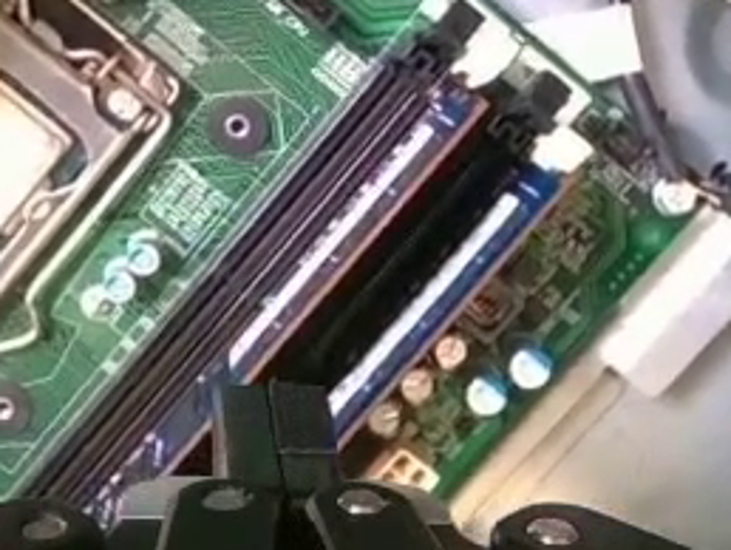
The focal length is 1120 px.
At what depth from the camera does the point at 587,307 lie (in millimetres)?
235

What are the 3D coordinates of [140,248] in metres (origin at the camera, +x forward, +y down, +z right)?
(0.213, -0.005, -0.043)

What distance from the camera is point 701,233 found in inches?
9.43

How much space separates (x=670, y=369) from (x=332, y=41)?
0.097 metres

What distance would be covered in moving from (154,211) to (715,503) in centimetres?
13.9

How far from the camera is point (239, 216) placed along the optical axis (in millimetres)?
221

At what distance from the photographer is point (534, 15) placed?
22.7 centimetres

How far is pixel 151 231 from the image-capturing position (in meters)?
0.219

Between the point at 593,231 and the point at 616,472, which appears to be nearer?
the point at 593,231

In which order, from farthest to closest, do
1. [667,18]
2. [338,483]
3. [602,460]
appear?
[602,460] > [667,18] > [338,483]

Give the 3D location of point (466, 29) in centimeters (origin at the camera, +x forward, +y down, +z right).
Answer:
(19.9, -4.3, 1.8)

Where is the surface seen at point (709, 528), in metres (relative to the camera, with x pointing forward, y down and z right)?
(0.268, 0.054, 0.073)

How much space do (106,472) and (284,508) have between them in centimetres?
10.7

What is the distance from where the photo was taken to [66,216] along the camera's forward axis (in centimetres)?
21.3

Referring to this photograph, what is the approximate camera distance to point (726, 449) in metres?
0.263

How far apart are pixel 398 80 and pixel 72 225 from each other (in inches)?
2.70

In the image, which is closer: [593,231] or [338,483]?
[338,483]

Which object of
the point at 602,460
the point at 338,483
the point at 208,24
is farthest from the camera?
the point at 602,460

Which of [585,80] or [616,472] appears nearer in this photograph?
[585,80]

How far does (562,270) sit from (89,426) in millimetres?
98

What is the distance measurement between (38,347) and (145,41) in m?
0.066

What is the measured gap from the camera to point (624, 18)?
221mm

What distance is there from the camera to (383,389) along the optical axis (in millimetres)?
207
